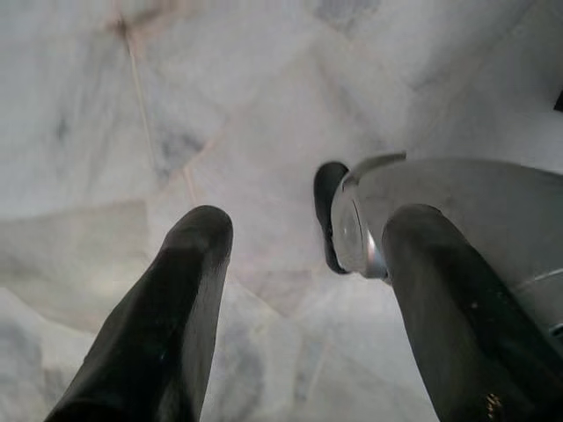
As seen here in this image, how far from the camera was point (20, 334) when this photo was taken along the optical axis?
0.69 m

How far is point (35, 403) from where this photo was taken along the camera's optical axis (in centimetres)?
70.5

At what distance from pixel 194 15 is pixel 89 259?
492 millimetres

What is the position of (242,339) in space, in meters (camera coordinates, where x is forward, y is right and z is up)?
(0.662, -0.074, -0.240)

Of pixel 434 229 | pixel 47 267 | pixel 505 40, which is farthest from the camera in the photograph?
pixel 47 267

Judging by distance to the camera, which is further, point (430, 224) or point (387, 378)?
point (387, 378)

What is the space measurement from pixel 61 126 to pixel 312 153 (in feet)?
1.54

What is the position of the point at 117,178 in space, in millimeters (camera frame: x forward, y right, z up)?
(653, -306, 63)

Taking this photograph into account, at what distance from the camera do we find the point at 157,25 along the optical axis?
0.62 m

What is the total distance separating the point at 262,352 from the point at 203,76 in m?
0.52

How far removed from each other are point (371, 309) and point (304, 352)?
5.88 inches

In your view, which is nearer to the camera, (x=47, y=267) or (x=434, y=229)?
(x=434, y=229)

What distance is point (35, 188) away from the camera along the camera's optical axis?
2.179 ft

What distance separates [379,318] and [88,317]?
0.56m

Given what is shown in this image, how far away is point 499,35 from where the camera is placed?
60.2 centimetres

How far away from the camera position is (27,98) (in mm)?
645

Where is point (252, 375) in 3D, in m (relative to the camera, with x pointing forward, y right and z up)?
(0.670, -0.055, -0.313)

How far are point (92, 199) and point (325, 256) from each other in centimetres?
44.7

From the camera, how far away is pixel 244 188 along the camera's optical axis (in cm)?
63.7

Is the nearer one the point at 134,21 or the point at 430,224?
the point at 430,224

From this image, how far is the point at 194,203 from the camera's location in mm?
644

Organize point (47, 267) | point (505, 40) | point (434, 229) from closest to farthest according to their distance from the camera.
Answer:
point (434, 229)
point (505, 40)
point (47, 267)

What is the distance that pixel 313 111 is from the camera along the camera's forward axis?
622mm
